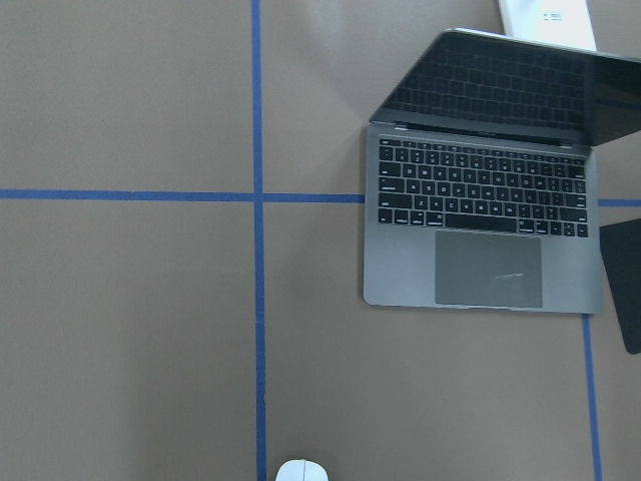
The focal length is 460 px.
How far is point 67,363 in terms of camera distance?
0.466 metres

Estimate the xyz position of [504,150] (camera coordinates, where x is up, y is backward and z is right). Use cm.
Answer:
(11.3, -57.5, 22.7)

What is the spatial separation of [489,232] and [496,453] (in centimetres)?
25.5

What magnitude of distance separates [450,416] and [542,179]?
30.8 cm

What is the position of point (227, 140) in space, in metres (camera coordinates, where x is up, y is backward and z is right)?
(0.114, -0.522, -0.104)

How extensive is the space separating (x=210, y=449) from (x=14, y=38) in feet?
1.584

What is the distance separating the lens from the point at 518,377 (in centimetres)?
54.9

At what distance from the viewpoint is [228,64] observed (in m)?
0.533

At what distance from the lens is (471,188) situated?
56.0 centimetres

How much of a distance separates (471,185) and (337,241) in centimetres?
17.8

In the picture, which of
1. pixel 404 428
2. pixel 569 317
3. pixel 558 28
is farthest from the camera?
pixel 558 28

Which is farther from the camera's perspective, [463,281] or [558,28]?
[558,28]

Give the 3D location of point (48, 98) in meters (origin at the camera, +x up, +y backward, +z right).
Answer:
(0.153, -0.493, -0.289)

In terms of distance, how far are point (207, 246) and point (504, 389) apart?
37.9cm

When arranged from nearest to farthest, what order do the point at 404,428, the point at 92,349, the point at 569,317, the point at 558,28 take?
the point at 92,349 < the point at 404,428 < the point at 569,317 < the point at 558,28

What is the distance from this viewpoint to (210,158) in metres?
0.516

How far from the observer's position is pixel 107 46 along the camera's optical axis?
511 millimetres

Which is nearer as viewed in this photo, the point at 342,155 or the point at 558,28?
the point at 342,155

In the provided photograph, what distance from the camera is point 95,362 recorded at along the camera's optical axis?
0.471m

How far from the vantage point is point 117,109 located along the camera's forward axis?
1.656 feet

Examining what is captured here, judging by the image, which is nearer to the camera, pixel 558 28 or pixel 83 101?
pixel 83 101

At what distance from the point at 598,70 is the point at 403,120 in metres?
0.201

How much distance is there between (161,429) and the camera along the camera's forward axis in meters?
0.474
